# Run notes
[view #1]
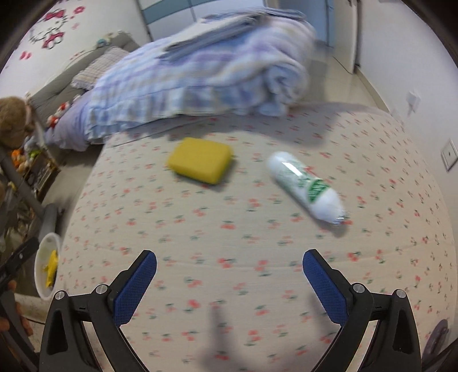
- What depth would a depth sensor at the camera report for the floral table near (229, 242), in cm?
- 20.3 cm.
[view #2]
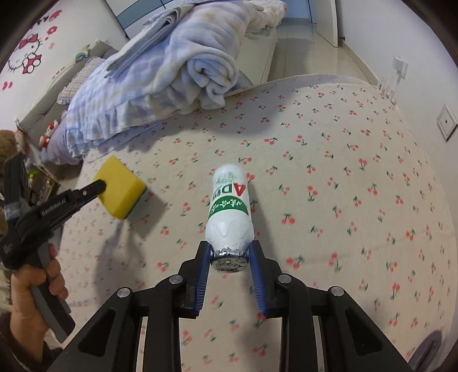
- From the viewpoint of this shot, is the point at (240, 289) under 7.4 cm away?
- No.
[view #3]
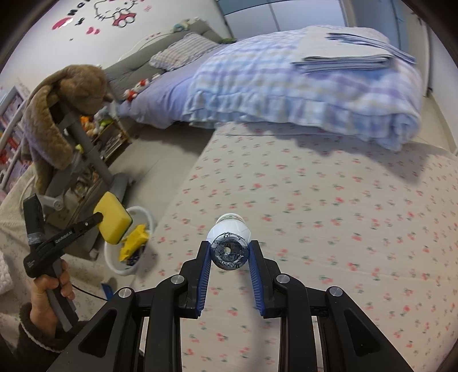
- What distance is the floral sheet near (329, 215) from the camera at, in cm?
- 24.9 cm.
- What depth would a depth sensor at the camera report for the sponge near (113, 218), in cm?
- 25.2 cm.
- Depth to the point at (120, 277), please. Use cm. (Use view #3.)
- 70.1 cm.
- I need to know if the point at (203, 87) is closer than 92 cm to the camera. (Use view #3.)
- Yes.
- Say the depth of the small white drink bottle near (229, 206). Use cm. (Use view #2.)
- 12.3 cm.
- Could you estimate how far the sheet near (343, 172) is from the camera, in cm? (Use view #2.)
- 18.0 cm.
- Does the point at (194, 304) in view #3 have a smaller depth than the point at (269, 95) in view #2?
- Yes.
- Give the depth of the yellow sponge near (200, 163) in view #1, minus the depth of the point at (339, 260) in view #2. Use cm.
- 9.0 cm.
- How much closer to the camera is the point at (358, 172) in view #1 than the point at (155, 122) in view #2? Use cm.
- 9.2 cm.
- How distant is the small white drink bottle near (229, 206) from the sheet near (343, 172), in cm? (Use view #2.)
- 15.4 cm.
